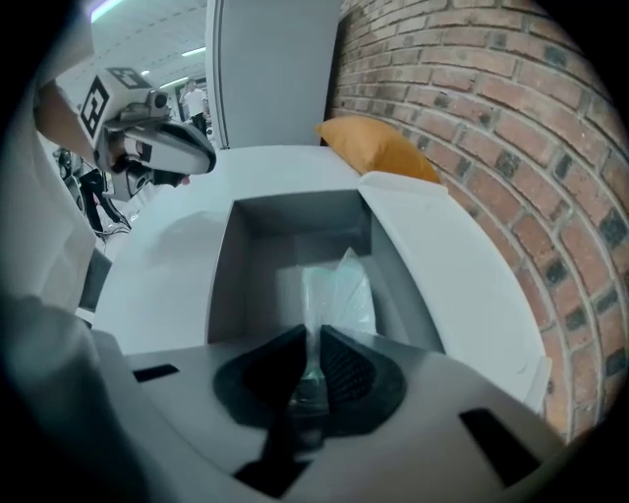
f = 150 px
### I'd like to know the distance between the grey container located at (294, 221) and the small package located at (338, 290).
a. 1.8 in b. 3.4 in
b.

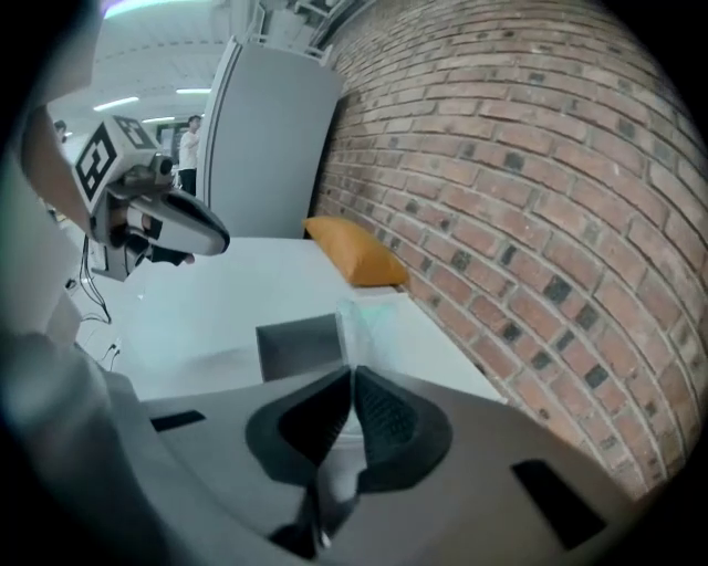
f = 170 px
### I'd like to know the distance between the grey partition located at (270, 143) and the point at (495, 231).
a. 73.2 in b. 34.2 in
b.

